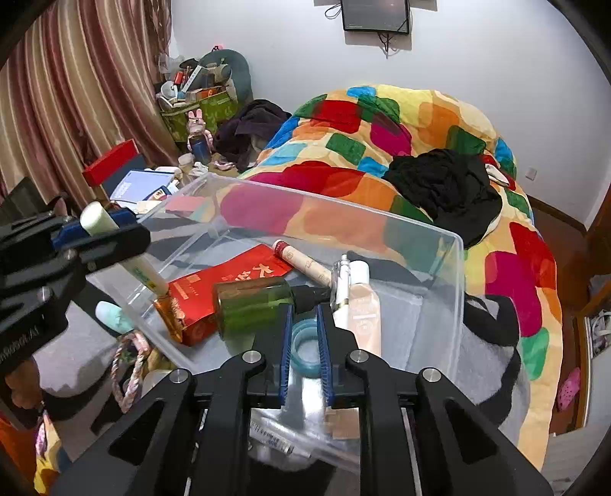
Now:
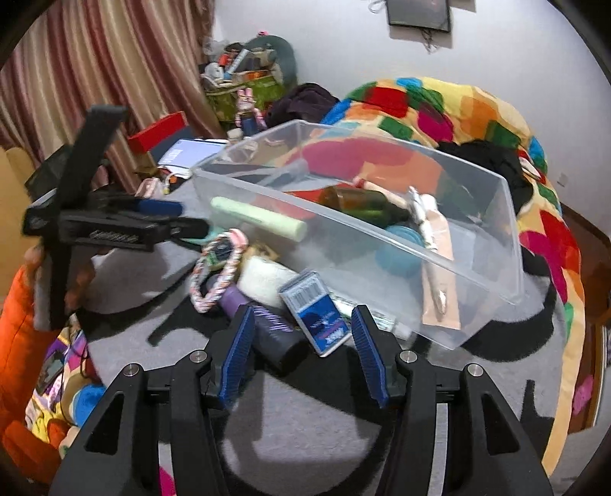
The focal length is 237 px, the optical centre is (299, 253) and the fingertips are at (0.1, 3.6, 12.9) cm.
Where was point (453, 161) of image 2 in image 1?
[390, 217]
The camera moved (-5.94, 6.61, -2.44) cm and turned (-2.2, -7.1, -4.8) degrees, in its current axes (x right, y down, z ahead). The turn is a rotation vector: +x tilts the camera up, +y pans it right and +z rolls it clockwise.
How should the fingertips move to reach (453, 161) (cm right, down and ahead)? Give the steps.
In image 1: (390, 217)
Lens distortion: too large to triangulate
Estimated depth ≈ 18.3 cm
Right of the camera ≈ 15.0 cm
Down from the camera ≈ -9.0 cm
From the fingertips = (right, down, depth) - fingertips = (15.0, -9.0, 18.3) - (0.1, 3.6, 12.9) = (14.9, -12.6, 5.4) cm
Would closing now pinch that exact spot? no
